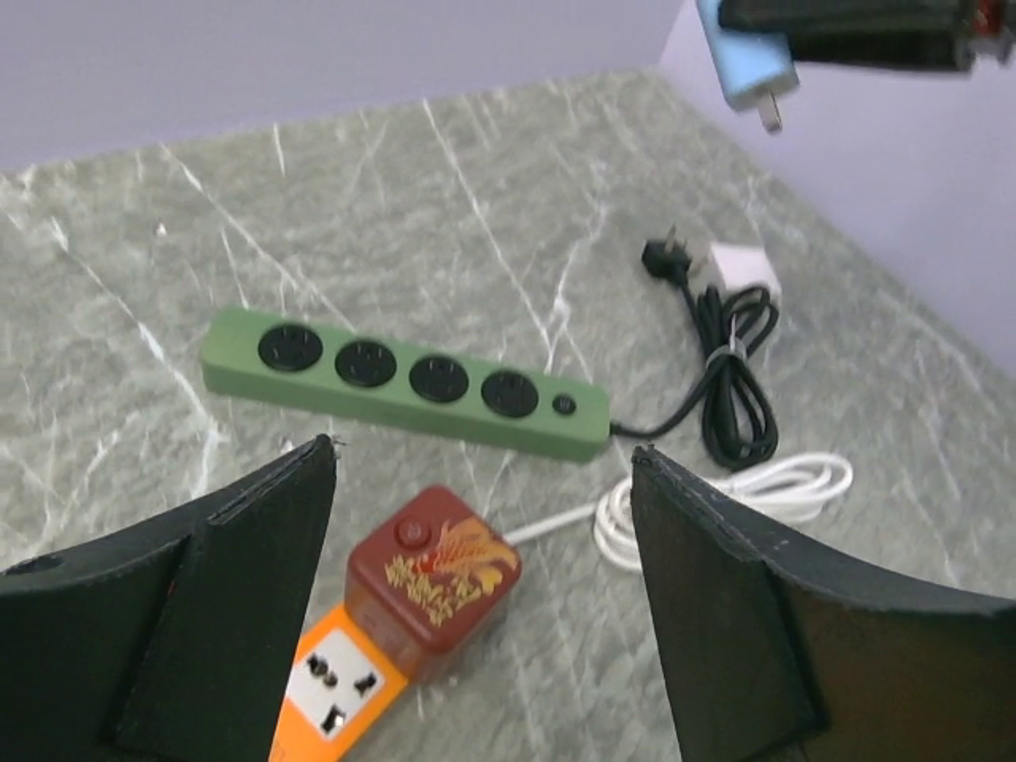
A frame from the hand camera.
Query: Looking from the bottom of the picture upward, is the green power strip at <270, 357> seen later than the plug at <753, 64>?
Result: no
Query: If the image were mirrored left-to-right, which side would the green power strip at <270, 357> be on relative to the plug, left or right?
Result: right
Query: Moving straight at a fixed speed, which of the plug or the green power strip at <270, 357> would take the camera fewer seconds to touch?
Result: the plug
Query: Calling sorted(objects, key=lambda o: o.y) on pixel coordinates with y pointing down, which is first, the green power strip at <270, 357> or the orange power strip at <343, 683>?
Result: the green power strip
Query: If the plug were pushed sideways until it fit snugly against the orange power strip at <343, 683>, which way would it travel in the photo, right or left?
Result: left
Query: If you slide a sheet of paper up over the printed photo from its bottom edge, which of the orange power strip at <343, 683> or the plug gets hidden first?
Result: the orange power strip
